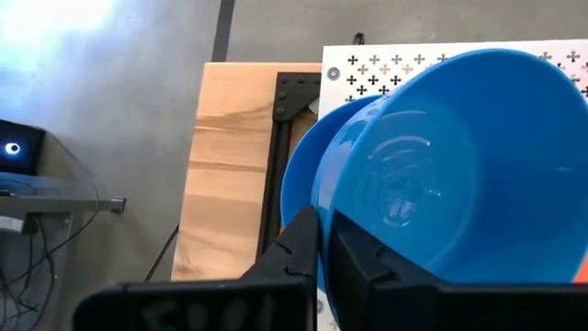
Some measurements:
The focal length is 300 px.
[request] In the direction the gripper is pointing, how far off is the top blue bowl at x=459, y=165 in cm? Just the number.
[reply] 4.2
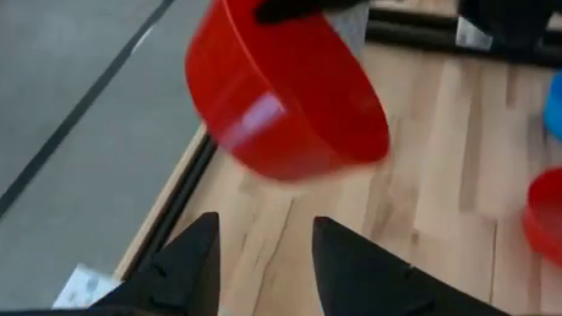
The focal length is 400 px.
[request] In the direction the gripper is pointing, how far off is the held red bowl at x=287, y=74 in cm? Just the number.
[reply] 14.2
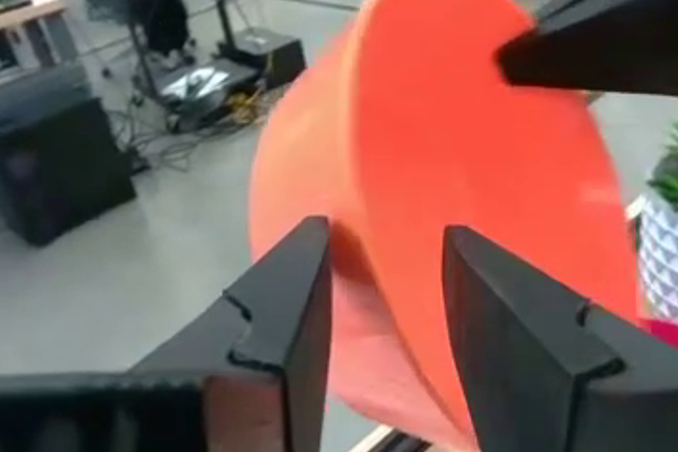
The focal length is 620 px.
[request] In the direction the gripper is pointing, how far off is the bowl at x=445, y=175 in cm? Just the number.
[reply] 7.8
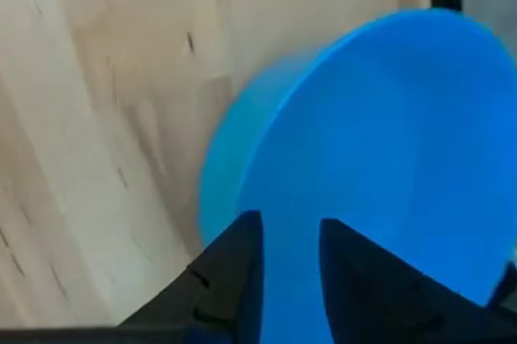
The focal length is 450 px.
[request] In the direction the gripper is pointing, how far off is the tilted blue mini bowl at x=388, y=181 in cm? Just the number.
[reply] 6.8
